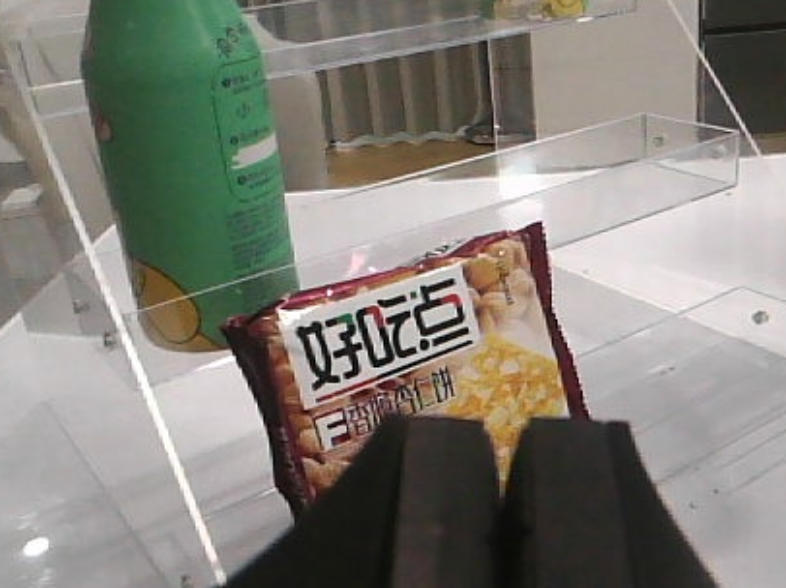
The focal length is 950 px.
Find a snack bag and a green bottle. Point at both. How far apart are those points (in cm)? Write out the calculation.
Snack bag: at (419, 360), depth ≈ 37.0 cm
Green bottle: at (182, 103), depth ≈ 34.2 cm
Offset in the image plane ≈ 12.6 cm
Depth offset = 37.0 − 34.2 = 2.8 cm
Total distance = √(offset in the image plane² + depth offset²) = √(12.6² + 2.8²) = 12.9 cm
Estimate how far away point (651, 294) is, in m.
0.647
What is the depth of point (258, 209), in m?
0.369
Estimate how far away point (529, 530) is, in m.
0.089
